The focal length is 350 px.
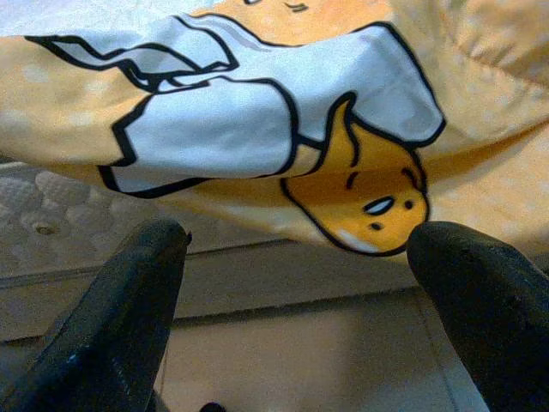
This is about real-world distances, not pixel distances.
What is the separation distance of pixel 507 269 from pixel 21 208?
57.1cm

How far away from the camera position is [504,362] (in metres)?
0.067

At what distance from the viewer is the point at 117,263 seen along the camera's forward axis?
0.073m

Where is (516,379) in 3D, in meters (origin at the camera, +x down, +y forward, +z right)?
(0.032, 0.064, 0.044)

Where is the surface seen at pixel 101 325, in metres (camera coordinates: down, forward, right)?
(0.021, 0.059, -0.029)

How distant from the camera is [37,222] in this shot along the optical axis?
1.650 ft

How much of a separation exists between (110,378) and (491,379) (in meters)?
0.073

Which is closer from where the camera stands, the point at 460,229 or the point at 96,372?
the point at 96,372

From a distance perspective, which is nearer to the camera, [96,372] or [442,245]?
[96,372]

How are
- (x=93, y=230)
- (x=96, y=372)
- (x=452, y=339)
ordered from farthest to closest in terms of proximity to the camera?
(x=93, y=230) > (x=452, y=339) > (x=96, y=372)

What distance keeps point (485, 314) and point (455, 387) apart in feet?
2.342

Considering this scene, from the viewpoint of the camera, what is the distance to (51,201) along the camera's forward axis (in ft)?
1.549

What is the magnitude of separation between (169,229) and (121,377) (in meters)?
0.039

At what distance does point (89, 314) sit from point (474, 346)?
78mm

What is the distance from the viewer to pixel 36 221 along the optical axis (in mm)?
501

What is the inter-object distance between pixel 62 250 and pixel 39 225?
6.3 cm

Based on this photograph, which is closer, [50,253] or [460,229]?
[460,229]

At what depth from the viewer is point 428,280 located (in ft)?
0.311

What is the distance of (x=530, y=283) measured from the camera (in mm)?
66

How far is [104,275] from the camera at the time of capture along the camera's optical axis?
0.228 ft

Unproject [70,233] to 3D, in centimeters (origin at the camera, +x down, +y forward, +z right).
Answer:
(4.4, 52.2, -30.5)

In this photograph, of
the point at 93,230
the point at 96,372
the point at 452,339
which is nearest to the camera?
the point at 96,372

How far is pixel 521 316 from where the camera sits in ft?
0.206
